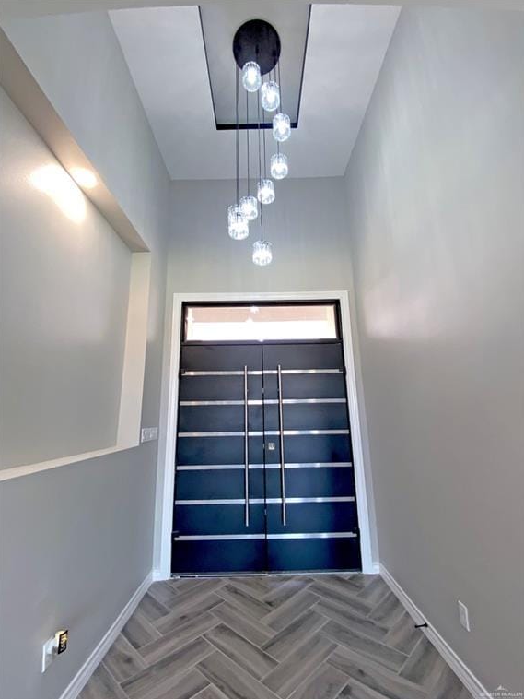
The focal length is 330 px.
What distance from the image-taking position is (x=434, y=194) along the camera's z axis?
179 cm

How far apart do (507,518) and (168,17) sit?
3373 millimetres

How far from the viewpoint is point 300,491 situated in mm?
2927

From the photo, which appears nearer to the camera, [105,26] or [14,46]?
[14,46]

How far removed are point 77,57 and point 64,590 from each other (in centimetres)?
265

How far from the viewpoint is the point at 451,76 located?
1602 mm

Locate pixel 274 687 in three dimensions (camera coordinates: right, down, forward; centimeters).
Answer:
(6, 166, 159)

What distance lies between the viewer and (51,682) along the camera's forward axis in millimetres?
1376

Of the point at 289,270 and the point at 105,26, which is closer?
the point at 105,26

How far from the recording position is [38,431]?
1.53 m

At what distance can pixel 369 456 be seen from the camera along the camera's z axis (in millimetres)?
2922

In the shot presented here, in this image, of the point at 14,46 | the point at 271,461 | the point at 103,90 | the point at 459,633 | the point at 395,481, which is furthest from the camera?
the point at 271,461

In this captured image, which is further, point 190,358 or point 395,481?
point 190,358

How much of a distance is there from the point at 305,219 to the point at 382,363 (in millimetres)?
1827

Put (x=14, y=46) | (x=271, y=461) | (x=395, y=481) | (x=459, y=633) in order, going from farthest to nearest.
(x=271, y=461)
(x=395, y=481)
(x=459, y=633)
(x=14, y=46)

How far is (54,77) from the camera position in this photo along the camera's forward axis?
4.86ft

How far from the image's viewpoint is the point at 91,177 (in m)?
1.89

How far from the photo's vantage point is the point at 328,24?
2215 mm

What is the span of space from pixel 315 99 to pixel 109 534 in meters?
3.59

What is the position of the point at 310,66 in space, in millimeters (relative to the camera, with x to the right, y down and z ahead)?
(370, -2141, 2486)

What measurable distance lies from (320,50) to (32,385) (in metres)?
2.90

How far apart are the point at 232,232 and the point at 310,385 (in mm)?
1679

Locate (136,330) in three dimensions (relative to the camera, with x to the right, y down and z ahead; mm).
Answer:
(-1011, -151, 2628)
